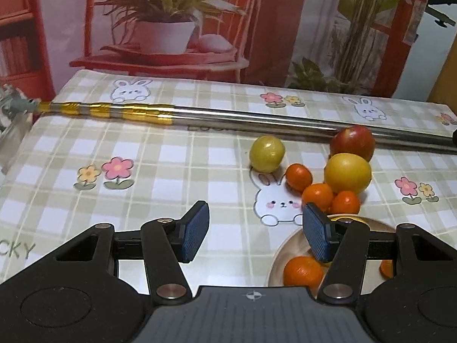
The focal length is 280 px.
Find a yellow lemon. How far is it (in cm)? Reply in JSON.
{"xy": [348, 173], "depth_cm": 31.4}
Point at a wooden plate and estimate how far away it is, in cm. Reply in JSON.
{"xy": [290, 248], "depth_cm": 25.5}
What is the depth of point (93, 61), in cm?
58.7
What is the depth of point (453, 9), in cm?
78.2
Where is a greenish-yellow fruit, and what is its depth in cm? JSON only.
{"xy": [267, 153], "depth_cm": 33.1}
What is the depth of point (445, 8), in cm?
78.9
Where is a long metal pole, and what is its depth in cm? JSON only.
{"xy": [260, 119], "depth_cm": 40.0}
